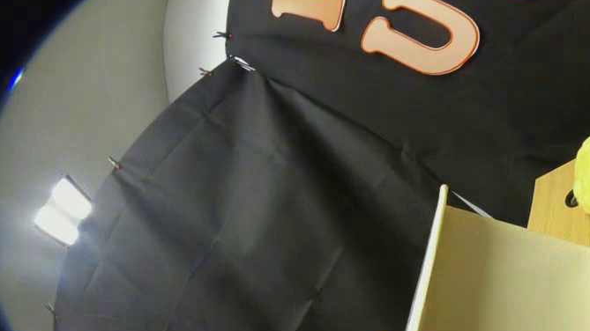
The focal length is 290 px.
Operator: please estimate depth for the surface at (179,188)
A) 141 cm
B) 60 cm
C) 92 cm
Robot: C
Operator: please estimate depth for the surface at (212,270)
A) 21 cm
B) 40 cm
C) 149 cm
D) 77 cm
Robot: D
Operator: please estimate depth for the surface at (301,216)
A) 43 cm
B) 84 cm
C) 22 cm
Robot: B
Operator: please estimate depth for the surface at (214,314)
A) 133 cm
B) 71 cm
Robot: B
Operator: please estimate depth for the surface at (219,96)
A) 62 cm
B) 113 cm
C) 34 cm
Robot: B
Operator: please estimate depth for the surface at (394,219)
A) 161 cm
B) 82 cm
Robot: B
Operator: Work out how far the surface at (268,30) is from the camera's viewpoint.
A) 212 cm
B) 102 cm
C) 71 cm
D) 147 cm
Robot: B
